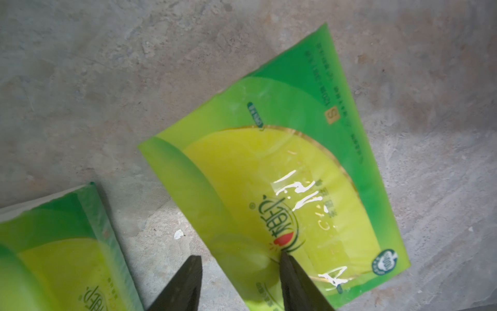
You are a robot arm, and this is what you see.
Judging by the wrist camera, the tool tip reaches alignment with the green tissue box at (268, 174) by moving up.
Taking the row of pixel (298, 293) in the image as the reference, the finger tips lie above it.
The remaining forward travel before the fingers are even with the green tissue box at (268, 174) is 0.8 cm.
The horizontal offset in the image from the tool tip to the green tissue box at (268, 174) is 1.2 cm to the right.
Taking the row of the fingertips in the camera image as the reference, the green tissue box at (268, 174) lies above it.
